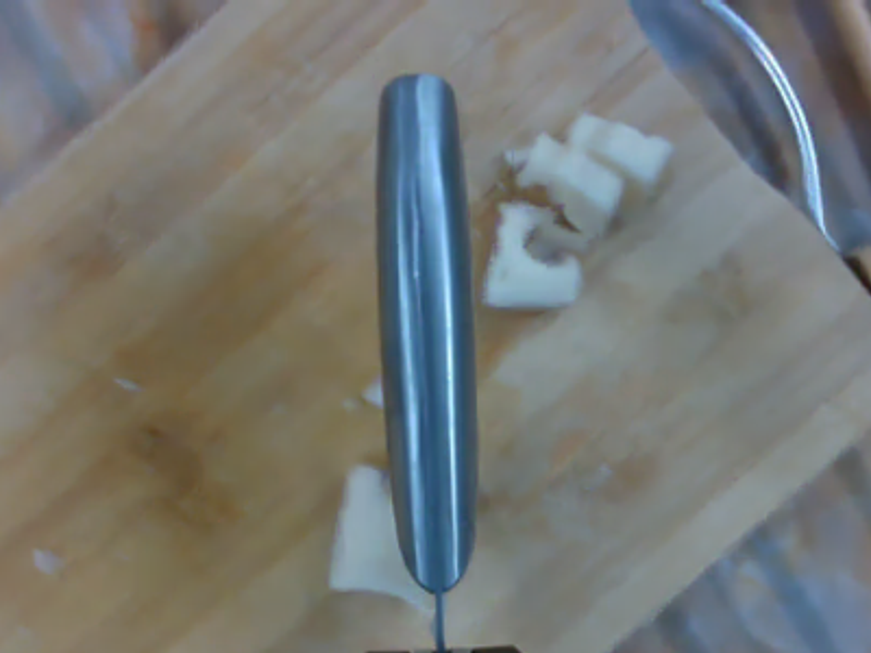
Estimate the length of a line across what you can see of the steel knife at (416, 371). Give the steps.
Real size ≈ 1.5 cm
Opposite edges: (383, 373), (475, 370)
Apparent size = √((475 − 383)² + (373 − 370)²) = 92 px
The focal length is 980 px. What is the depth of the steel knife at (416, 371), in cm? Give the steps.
Distance from the camera = focal length × real size ÷ apparent size = 980 × 1.5 ÷ 92 = 16.0 cm
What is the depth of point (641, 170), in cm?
28.6
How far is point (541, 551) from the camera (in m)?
0.32
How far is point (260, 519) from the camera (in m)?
0.31
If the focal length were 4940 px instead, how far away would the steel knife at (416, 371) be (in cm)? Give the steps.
Distance from the camera = focal length × real size ÷ apparent size = 4940 × 1.5 ÷ 92 = 80.5 cm
